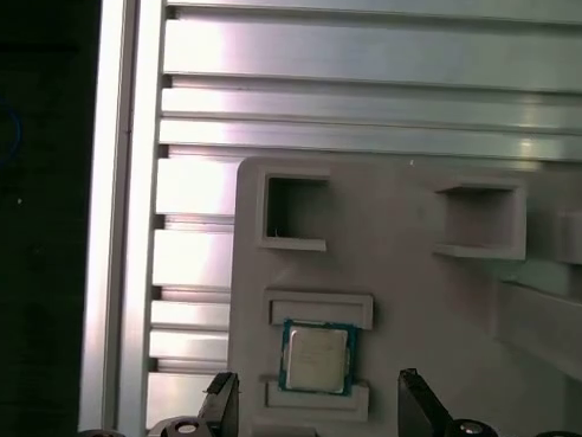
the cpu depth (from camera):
9 in
